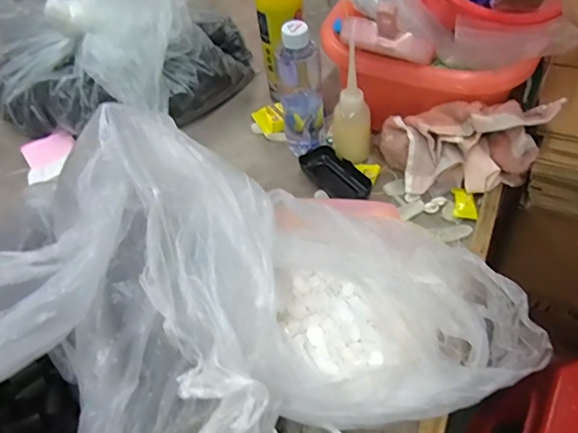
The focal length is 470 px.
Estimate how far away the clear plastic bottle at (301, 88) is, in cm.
62.2
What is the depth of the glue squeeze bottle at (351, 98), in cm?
61.0
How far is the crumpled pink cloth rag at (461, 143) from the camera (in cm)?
58.8
